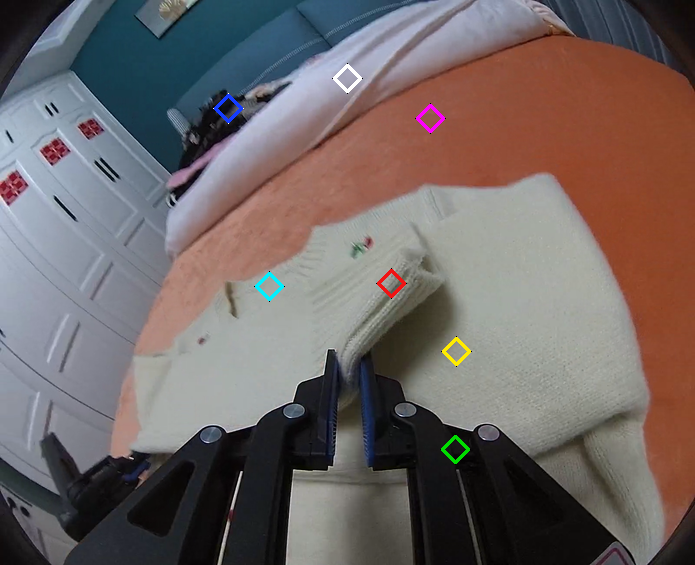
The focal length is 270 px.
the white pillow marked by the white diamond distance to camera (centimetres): 50
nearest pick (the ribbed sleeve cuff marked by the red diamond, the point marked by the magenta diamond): ribbed sleeve cuff marked by the red diamond
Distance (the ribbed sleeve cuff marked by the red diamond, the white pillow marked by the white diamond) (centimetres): 65
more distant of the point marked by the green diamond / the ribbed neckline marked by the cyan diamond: ribbed neckline marked by the cyan diamond
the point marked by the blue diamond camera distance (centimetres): 78
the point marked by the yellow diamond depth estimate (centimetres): 12
